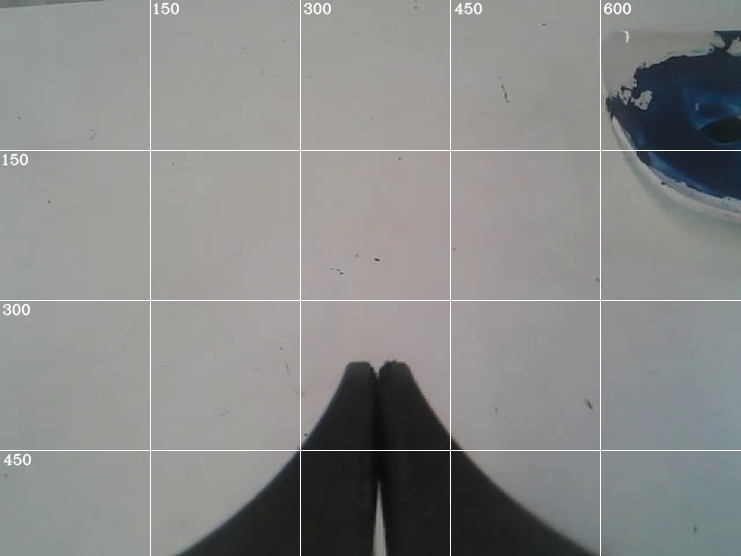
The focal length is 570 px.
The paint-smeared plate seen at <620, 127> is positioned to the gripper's right.
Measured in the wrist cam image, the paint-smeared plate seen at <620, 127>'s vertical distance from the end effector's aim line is 2 cm up.
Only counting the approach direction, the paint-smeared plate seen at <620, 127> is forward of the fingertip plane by 27 cm.
